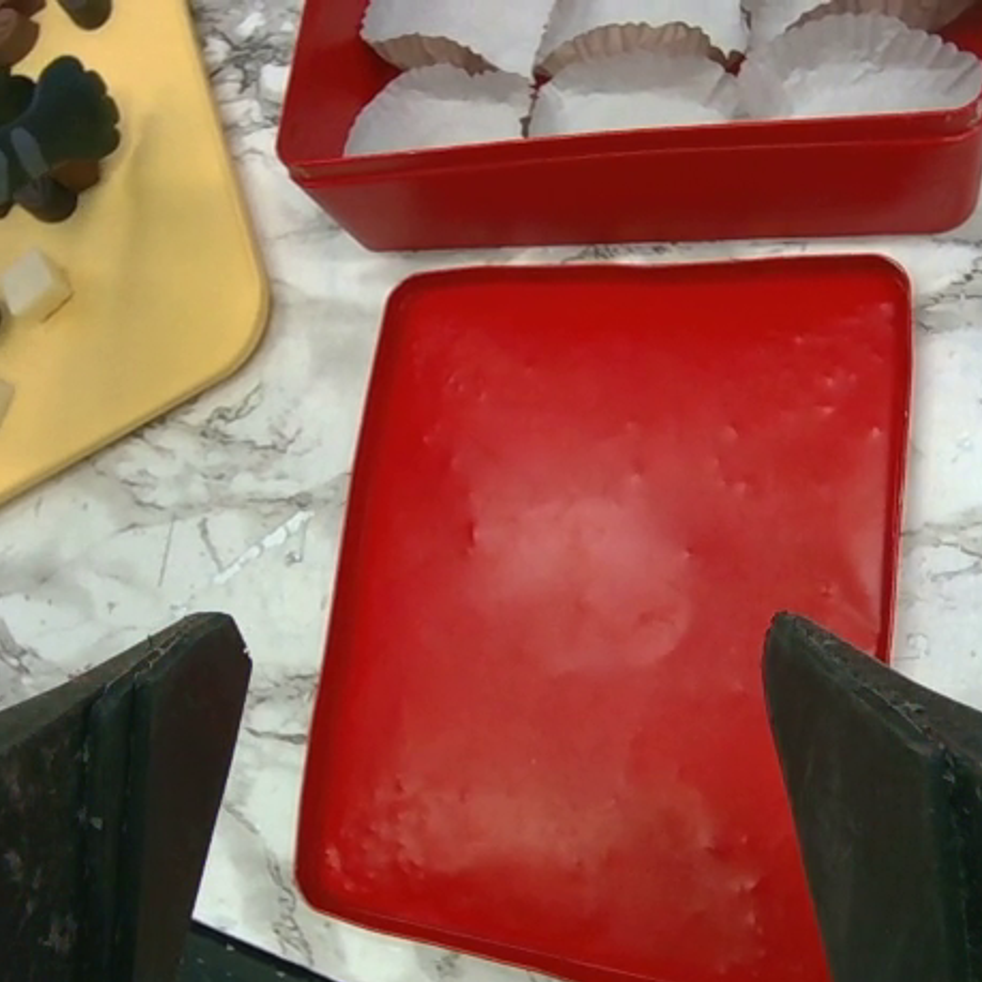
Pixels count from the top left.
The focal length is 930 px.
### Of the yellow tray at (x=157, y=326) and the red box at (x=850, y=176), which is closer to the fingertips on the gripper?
the red box

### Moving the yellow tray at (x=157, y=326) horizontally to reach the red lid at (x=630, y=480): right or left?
right

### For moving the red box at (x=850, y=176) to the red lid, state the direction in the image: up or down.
down

